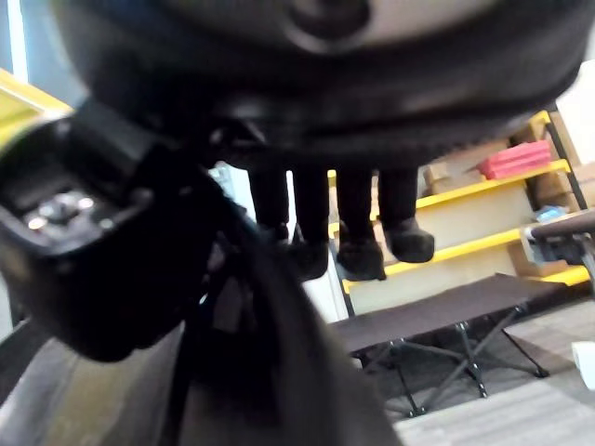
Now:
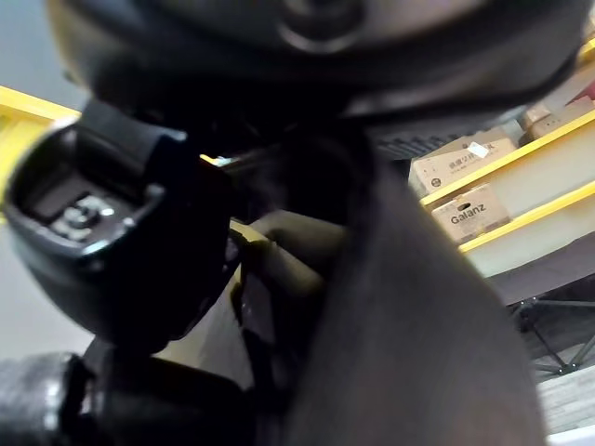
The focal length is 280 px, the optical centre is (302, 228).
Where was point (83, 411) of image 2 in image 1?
out of view
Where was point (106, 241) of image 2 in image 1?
moved
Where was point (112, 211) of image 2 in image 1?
moved
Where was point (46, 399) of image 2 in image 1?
out of view
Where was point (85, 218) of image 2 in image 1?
moved
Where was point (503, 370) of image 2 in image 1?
out of view
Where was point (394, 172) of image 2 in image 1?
moved
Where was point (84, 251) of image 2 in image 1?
moved
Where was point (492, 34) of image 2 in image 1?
on the gripper
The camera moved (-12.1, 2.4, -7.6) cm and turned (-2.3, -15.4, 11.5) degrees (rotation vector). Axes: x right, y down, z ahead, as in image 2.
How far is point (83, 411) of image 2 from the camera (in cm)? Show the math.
Same point in image 1: out of view, so can't triangulate
Depth by eye ≈ 5.7 cm
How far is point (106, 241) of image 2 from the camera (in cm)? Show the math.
Same point in image 1: it moved, so can't triangulate
Depth by eye ≈ 5.2 cm
